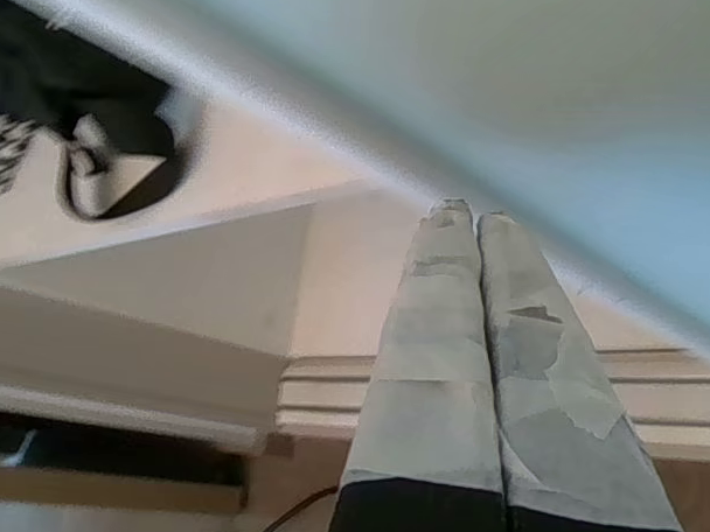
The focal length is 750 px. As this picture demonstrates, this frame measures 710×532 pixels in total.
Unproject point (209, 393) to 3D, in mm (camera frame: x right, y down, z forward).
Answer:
(-188, 168, 1005)

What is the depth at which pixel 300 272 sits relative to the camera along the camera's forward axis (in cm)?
111.4

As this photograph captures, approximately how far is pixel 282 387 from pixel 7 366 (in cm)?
38.2

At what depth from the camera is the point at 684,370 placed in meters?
0.718

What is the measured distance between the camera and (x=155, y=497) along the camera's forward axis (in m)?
1.058

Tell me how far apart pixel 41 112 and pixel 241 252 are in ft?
1.505

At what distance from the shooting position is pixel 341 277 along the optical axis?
1.065m

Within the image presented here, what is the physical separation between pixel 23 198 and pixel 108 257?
182mm

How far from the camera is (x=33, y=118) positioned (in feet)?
2.012

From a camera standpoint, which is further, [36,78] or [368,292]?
[368,292]

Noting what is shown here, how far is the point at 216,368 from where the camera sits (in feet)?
3.337

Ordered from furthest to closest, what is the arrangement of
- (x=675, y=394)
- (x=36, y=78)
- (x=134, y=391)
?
(x=134, y=391), (x=675, y=394), (x=36, y=78)

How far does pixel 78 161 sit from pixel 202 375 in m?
0.455

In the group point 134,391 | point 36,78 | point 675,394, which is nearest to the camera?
point 36,78

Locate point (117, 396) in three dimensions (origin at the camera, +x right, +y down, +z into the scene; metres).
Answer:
(-0.280, 0.155, 0.913)

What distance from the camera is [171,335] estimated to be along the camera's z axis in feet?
3.183

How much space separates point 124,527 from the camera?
1385mm

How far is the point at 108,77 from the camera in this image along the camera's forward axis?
55.1 cm

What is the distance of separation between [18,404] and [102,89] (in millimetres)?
474

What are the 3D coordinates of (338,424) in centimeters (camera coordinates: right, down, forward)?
(-1.9, 21.1, 100.8)

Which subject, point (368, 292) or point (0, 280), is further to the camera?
point (368, 292)

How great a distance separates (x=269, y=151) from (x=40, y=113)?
23.7 cm

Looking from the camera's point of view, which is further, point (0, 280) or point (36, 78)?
point (0, 280)
